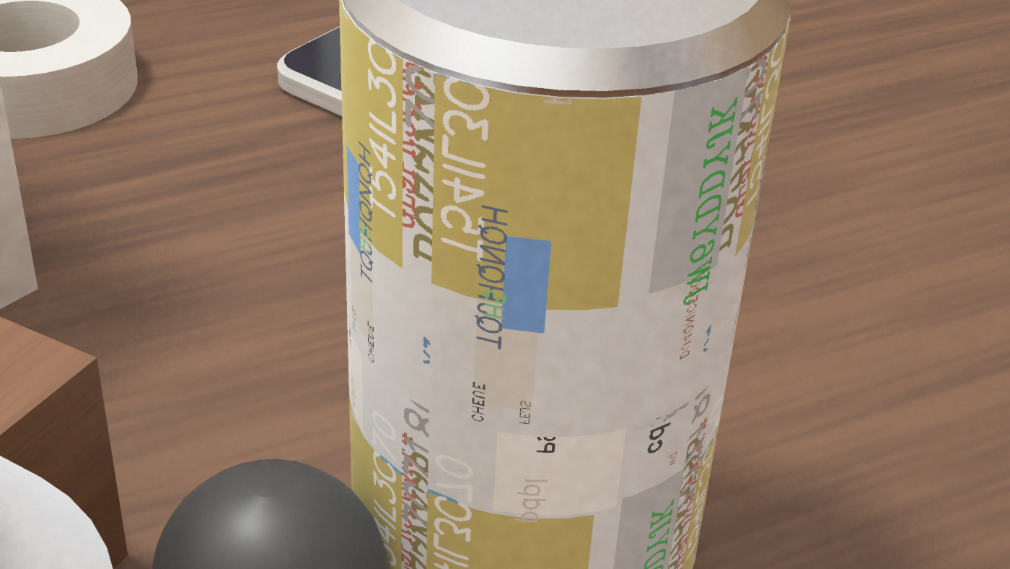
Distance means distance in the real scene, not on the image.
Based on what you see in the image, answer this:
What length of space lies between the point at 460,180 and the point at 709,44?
3.8cm

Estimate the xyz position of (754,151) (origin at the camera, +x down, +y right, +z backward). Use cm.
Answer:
(-1.9, 3.6, -21.0)

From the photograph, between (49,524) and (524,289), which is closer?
(49,524)

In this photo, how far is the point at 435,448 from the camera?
230 millimetres

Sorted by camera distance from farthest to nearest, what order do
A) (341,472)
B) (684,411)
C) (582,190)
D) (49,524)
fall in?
(341,472) → (684,411) → (582,190) → (49,524)

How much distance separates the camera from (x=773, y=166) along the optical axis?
15.80 inches

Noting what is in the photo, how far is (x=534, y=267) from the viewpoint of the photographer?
20.3cm

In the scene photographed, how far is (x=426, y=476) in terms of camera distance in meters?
0.235

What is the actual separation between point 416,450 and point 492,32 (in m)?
0.074

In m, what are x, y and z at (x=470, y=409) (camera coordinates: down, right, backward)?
(0.019, -0.005, -0.222)

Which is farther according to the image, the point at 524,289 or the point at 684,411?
the point at 684,411

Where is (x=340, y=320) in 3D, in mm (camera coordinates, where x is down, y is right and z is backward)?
(8, -38, -337)

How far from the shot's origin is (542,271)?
0.204 meters

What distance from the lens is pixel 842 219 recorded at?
0.381 meters

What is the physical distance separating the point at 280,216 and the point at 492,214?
0.180 metres

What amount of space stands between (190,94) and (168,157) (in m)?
0.035

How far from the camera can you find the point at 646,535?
24.3 centimetres

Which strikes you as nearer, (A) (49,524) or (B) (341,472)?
(A) (49,524)

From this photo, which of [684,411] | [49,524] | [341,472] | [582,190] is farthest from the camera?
[341,472]

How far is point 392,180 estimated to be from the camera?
0.679 feet

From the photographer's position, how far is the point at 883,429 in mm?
315

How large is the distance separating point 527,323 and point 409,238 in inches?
0.83

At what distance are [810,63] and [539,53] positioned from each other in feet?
0.926
